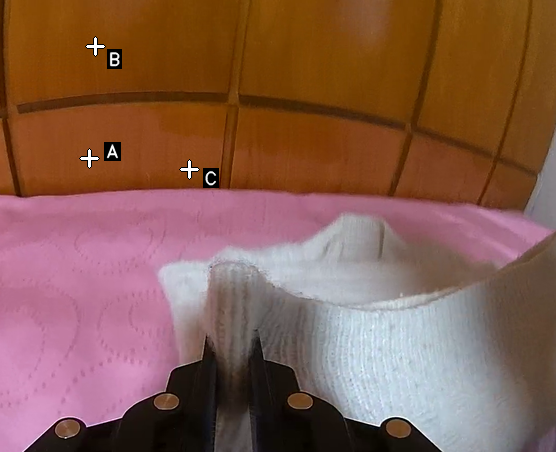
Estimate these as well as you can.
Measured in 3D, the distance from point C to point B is 10 in.
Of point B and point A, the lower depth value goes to point B.
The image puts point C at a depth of 21 in.
